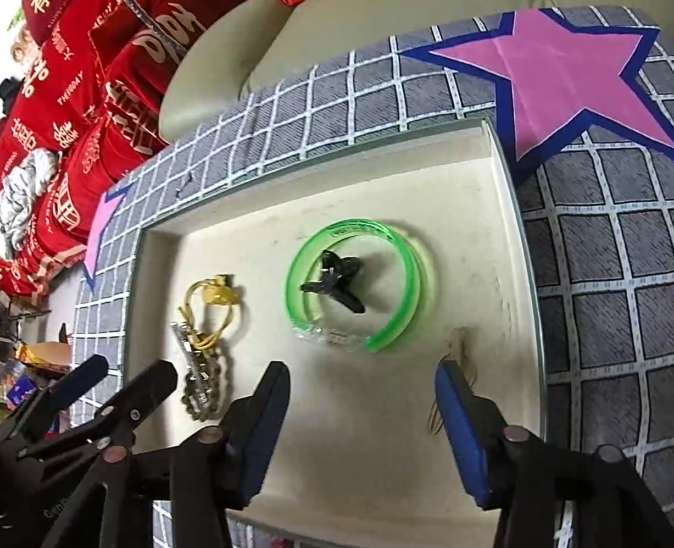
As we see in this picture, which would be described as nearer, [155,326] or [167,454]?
[167,454]

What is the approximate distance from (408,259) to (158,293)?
22.7 centimetres

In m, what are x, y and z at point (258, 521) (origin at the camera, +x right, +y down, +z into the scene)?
(-0.047, 0.137, 0.149)

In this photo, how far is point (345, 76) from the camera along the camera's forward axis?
10.04 inches

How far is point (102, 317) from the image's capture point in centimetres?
34.5

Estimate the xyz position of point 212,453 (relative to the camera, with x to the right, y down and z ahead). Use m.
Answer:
(-0.031, 0.043, 0.069)

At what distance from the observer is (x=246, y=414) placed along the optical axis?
3.40 inches

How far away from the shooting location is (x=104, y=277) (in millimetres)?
369

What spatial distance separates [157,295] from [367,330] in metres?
0.204

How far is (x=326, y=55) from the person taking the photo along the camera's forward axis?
1.439 ft

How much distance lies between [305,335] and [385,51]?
242 mm

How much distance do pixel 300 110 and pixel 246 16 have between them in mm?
590

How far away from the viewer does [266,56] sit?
21.18 inches

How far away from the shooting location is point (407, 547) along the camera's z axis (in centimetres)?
11.4

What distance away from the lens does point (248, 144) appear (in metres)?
0.284

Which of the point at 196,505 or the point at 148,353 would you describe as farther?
the point at 148,353

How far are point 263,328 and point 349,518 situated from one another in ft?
0.423

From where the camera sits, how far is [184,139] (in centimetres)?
36.0

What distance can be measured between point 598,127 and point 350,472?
256 mm

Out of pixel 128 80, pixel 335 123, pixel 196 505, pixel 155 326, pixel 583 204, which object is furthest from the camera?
pixel 128 80

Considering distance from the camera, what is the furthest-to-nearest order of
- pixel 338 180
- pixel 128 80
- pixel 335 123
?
pixel 128 80 → pixel 335 123 → pixel 338 180

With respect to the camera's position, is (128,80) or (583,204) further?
(128,80)

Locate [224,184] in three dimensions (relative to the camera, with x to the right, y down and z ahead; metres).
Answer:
(-0.102, -0.080, 0.285)
